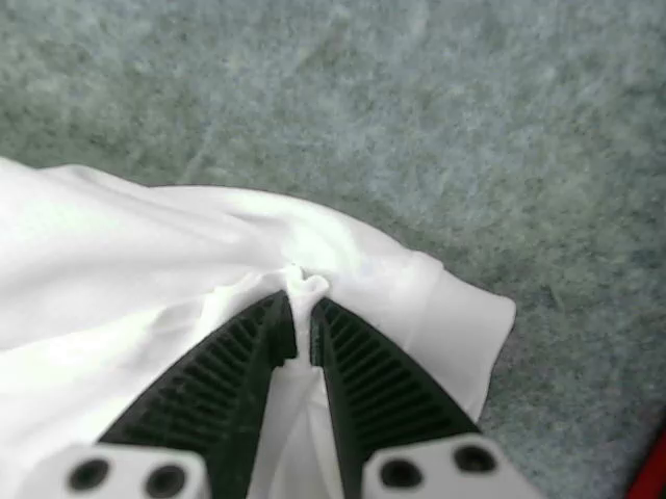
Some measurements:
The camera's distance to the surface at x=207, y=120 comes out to 103mm.
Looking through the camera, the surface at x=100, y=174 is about 108mm away.
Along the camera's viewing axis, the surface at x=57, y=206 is 107mm out.
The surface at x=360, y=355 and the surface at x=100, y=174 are 71mm apart.
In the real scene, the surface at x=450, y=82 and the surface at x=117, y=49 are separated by 70mm, point to point.
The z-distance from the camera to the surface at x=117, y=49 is 99mm.
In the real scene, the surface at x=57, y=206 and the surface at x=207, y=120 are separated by 40mm, point to point.
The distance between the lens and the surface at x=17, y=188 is 107mm.
